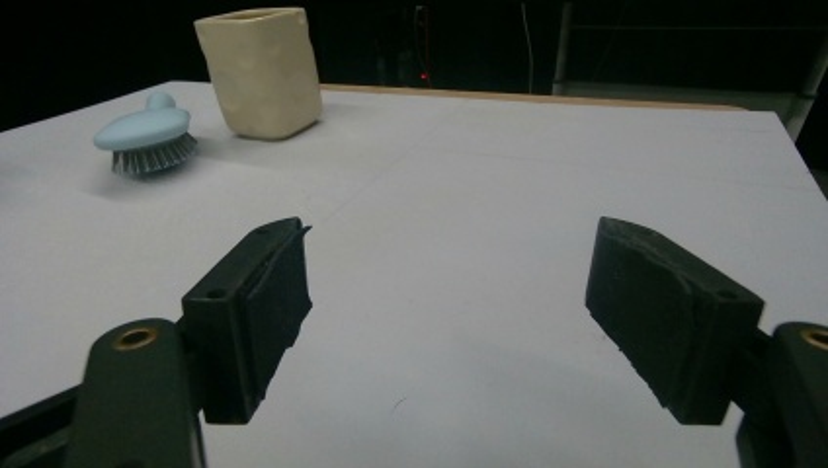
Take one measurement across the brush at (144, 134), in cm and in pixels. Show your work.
Real span ≈ 5.3 cm
Edges: (130, 113), (167, 166)
Span in pixels = √((167 − 130)² + (166 − 113)²) = 65 px
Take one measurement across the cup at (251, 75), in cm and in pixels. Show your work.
Real span ≈ 9.5 cm
Edges: (214, 83), (315, 63)
Span in pixels = √((315 − 214)² + (83 − 63)²) = 103 px
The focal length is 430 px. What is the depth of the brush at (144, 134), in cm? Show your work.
Depth = focal length × real span / span in pixels = 430 × 5.3 / 65 = 35.1 cm
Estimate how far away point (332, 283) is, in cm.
22.1
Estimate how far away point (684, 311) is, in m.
0.071
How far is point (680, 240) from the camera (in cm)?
23.2
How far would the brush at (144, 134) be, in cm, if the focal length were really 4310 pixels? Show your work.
Depth = focal length × real span / span in pixels = 4310 × 5.3 / 65 = 351.4 cm
